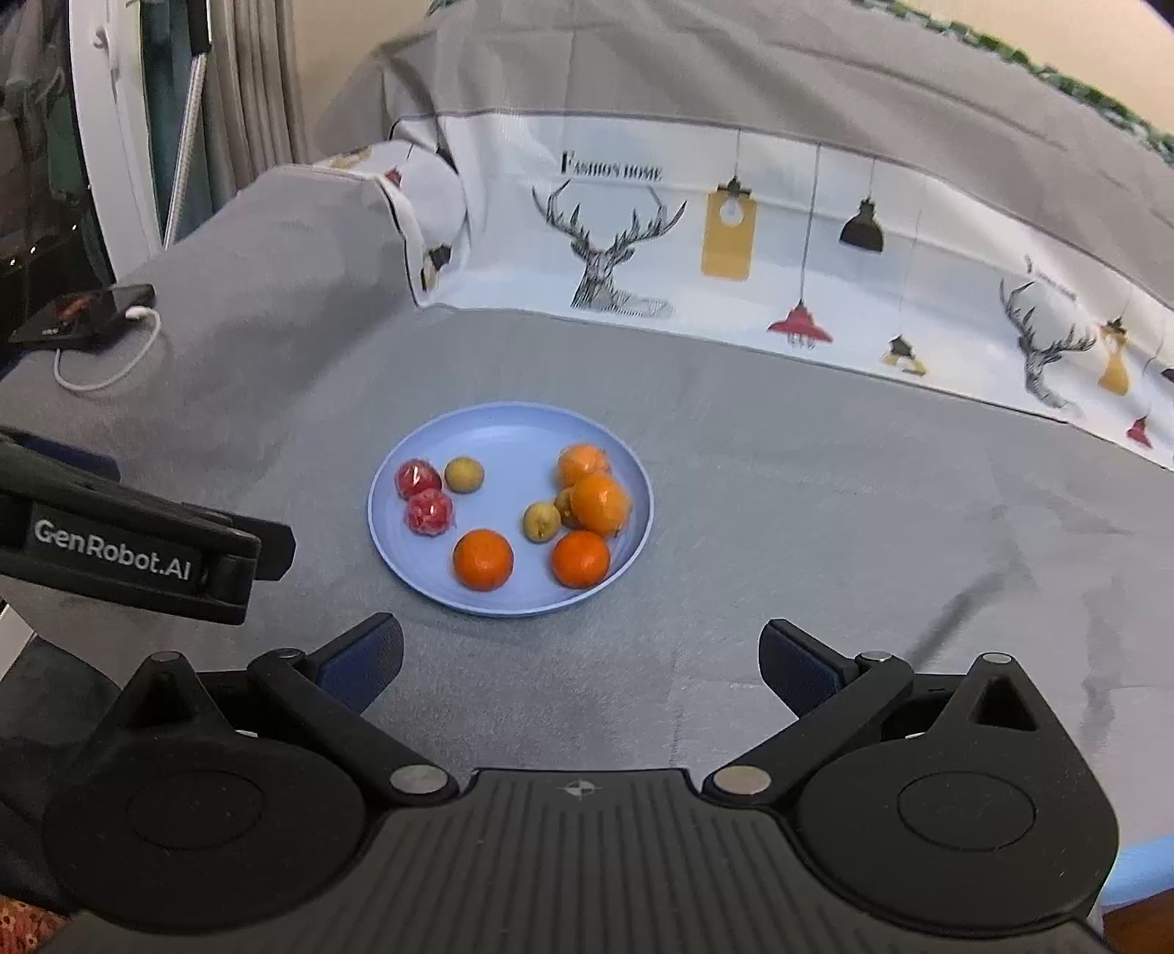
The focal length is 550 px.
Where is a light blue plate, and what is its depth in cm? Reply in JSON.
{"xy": [507, 426], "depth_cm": 45.3}
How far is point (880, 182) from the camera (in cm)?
52.2
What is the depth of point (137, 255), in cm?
78.0
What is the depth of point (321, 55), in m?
0.734
